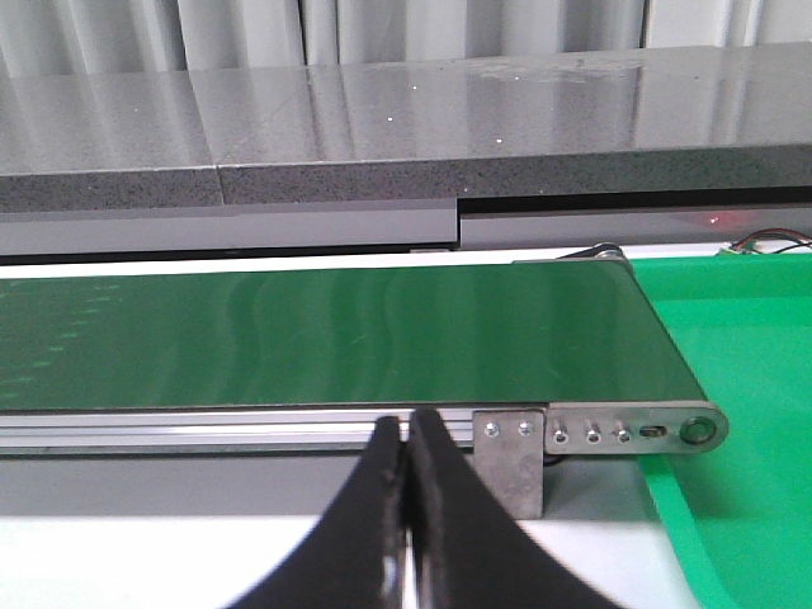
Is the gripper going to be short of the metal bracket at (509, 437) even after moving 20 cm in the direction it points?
No.
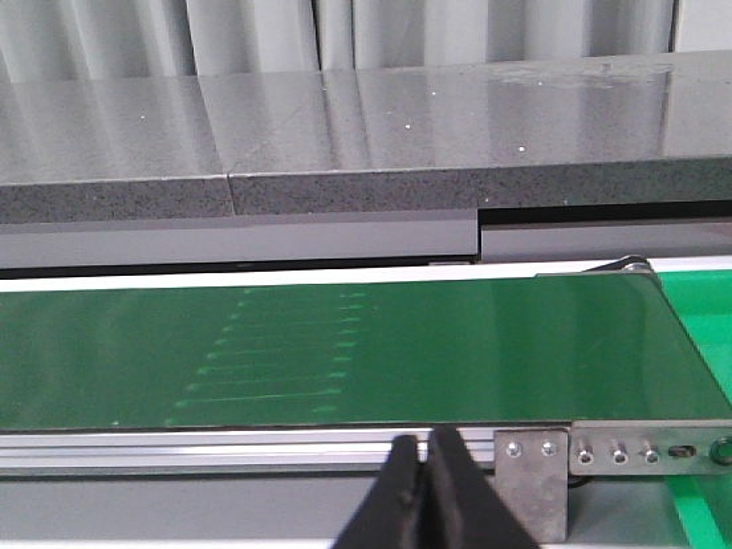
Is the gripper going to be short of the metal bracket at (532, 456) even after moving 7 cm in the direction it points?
Yes.
